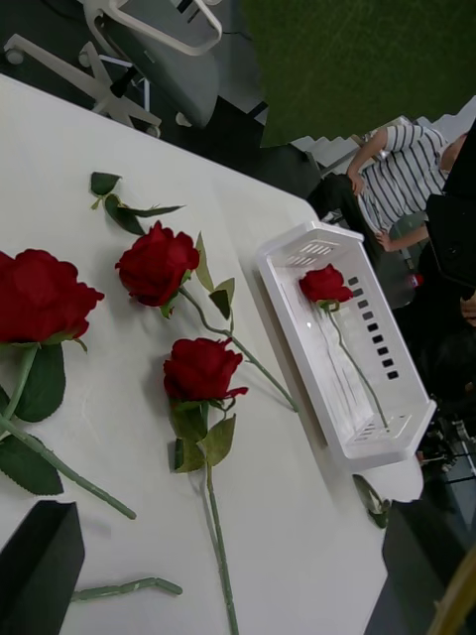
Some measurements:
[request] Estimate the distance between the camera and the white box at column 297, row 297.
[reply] Roughly 0.707 metres from the viewpoint.
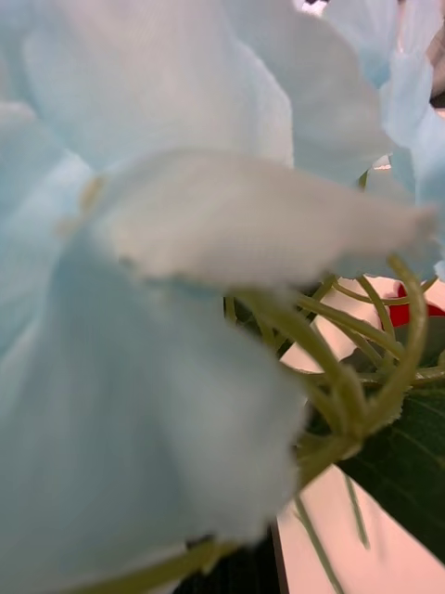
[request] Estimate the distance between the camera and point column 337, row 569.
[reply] Roughly 0.316 metres from the viewpoint.
